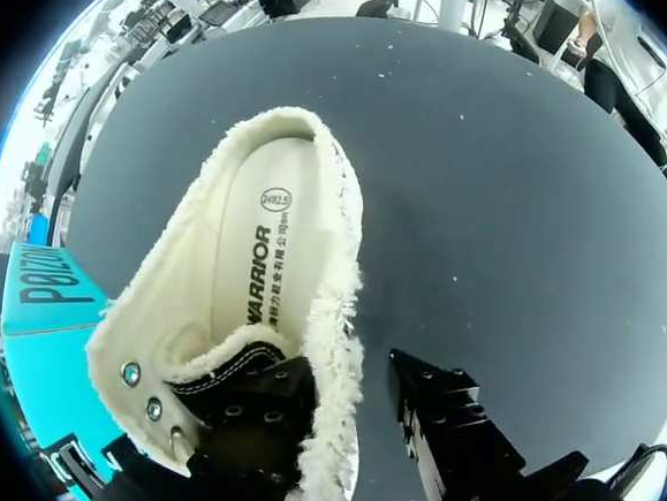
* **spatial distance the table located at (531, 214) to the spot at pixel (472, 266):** 0.05 meters.
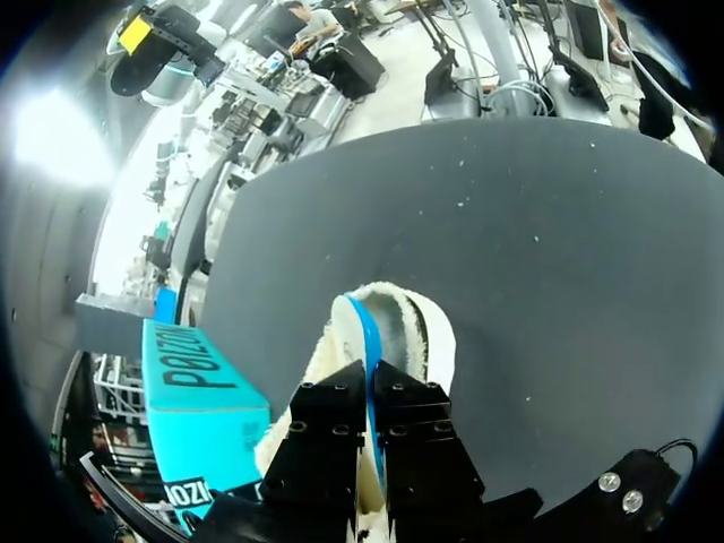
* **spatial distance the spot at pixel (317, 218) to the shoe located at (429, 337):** 0.21 meters.
